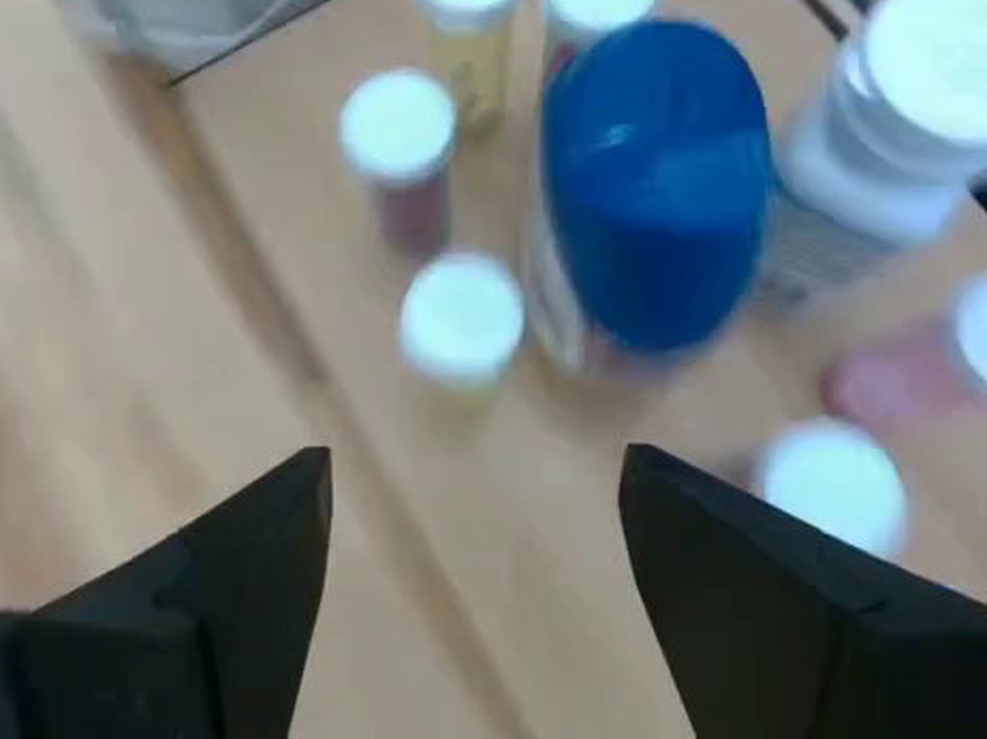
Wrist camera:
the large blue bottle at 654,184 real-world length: 6.2 cm.
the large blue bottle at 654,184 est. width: 3.9 cm.
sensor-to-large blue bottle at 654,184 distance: 12.1 cm.
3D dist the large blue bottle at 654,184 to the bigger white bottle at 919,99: 5.4 cm.
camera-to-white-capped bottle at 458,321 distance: 14.9 cm.
